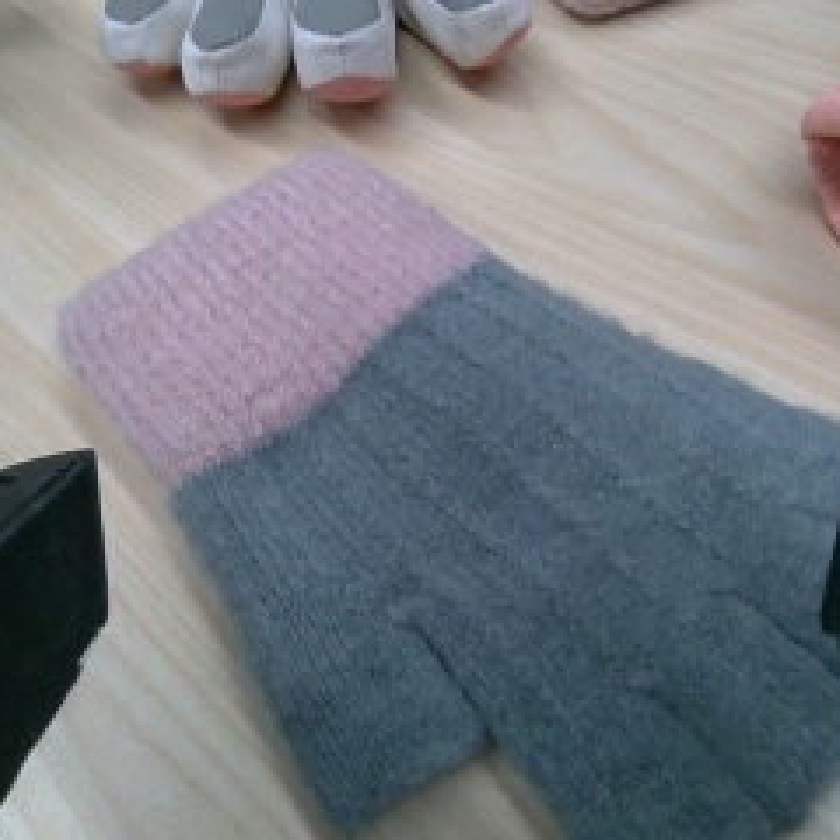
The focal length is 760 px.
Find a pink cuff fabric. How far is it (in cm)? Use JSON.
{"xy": [215, 337], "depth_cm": 16.3}
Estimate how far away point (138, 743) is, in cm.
12.4
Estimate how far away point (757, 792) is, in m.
0.113
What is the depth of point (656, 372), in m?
0.157
